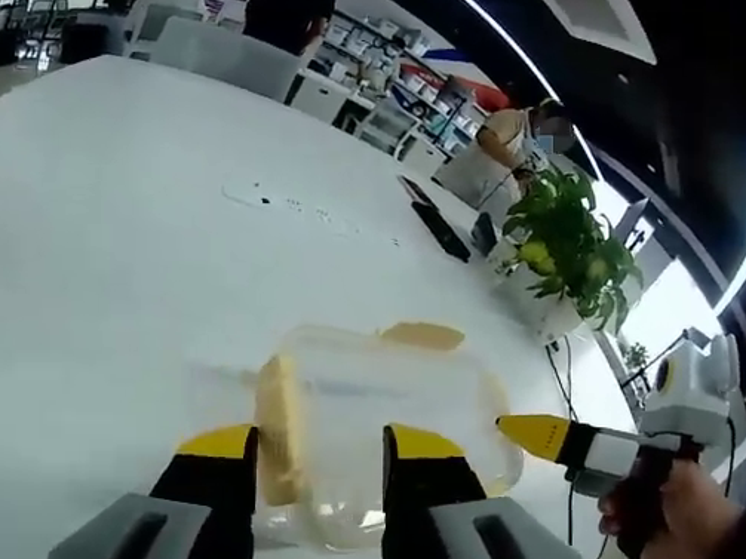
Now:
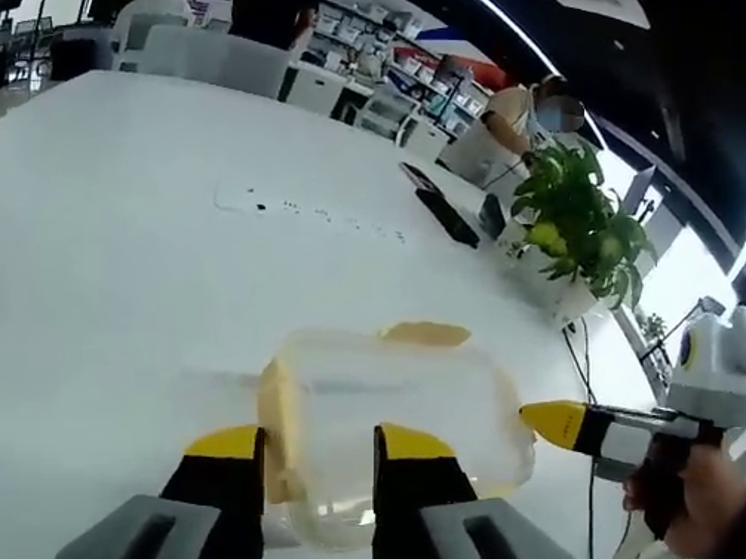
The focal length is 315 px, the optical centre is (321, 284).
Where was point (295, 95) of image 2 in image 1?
[300, 101]
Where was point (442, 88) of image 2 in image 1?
[444, 108]
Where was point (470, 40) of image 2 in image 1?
[476, 63]
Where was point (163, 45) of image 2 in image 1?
[177, 38]
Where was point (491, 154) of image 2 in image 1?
[486, 174]
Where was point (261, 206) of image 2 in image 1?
[266, 200]
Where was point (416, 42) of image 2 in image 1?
[422, 60]
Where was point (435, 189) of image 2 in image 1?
[430, 203]
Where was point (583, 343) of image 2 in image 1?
[566, 362]
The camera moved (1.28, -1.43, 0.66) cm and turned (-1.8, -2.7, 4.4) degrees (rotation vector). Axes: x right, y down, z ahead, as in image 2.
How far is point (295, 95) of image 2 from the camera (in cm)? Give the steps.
Same point in image 1: (300, 101)
Lens distortion: too large to triangulate
Estimated depth: about 245.1 cm
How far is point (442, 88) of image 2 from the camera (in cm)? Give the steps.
Same point in image 1: (444, 108)
Lens distortion: too large to triangulate
Estimated depth: about 377.8 cm
